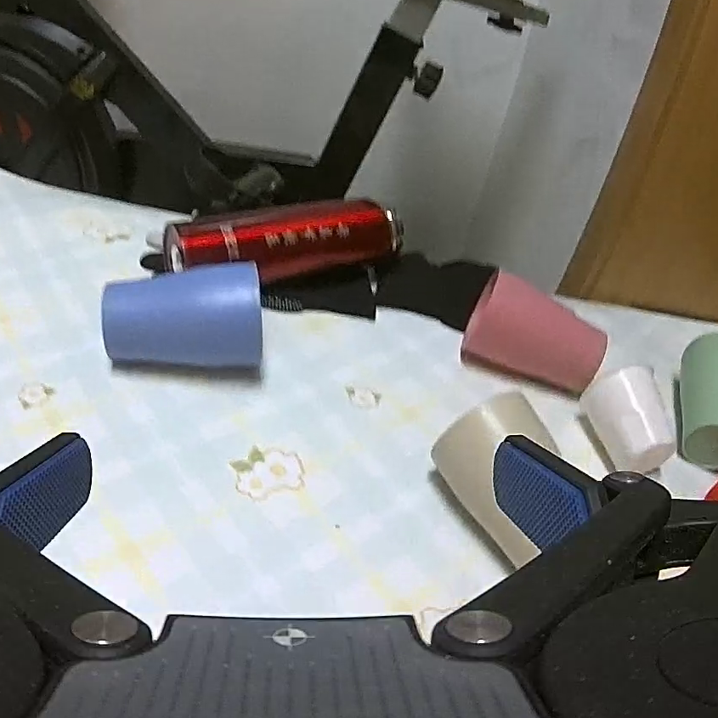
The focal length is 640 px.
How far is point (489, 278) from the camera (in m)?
0.55
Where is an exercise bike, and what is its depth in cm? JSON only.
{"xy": [22, 93], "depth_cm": 87.6}
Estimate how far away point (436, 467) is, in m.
0.37
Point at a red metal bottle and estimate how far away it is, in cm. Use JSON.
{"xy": [301, 239], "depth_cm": 49.0}
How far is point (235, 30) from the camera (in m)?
1.08
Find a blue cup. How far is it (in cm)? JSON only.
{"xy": [201, 315], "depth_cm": 39.6}
